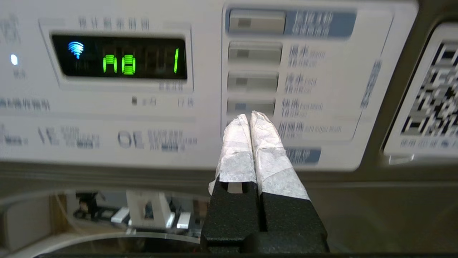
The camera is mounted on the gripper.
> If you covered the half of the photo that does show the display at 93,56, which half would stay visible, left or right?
right
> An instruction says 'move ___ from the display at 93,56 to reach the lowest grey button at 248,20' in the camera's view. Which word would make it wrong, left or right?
left
